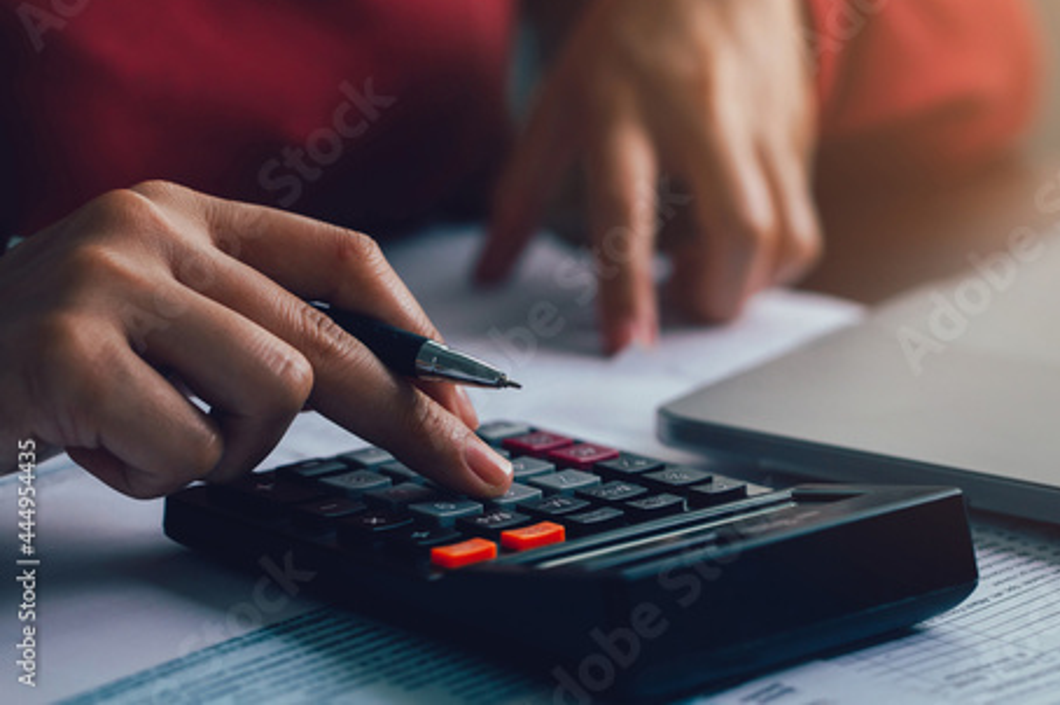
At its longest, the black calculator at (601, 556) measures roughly seventeen centimetres.
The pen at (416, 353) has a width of one centimetre.
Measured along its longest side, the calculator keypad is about twelve centimetres.
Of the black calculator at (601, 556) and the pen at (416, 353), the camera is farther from the pen.
